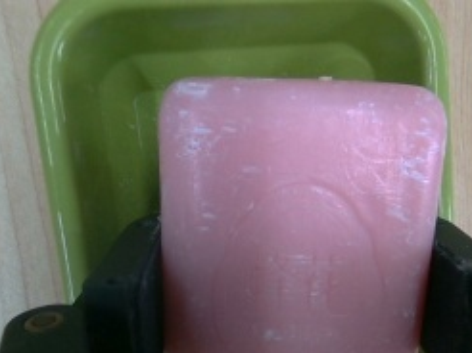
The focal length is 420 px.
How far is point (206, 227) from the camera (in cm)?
7.1
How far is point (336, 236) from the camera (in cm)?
7.0
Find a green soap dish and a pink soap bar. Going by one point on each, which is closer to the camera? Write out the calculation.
Green soap dish: at (118, 47), depth ≈ 9.5 cm
Pink soap bar: at (304, 158), depth ≈ 6.7 cm
Depths: 6.7 < 9.5
Closer to the camera: pink soap bar
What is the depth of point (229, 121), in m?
0.07
